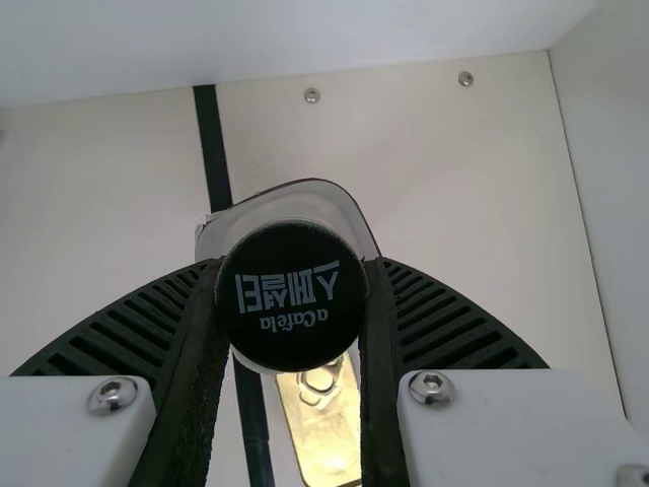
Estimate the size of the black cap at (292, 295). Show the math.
Real size ≈ 3.6 cm
Endpoints: (227, 333), (357, 258)
Apparent size = √((357 − 227)² + (333 − 258)²) = 150 px
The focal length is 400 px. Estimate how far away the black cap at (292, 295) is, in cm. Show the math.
Distance from the camera = focal length × real size ÷ apparent size = 400 × 3.6 ÷ 150 = 9.6 cm
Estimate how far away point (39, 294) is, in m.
0.305
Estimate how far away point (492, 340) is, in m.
0.083
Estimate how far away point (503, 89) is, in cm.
36.1
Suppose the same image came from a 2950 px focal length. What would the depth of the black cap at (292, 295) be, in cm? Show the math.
Distance from the camera = focal length × real size ÷ apparent size = 2950 × 3.6 ÷ 150 = 70.8 cm
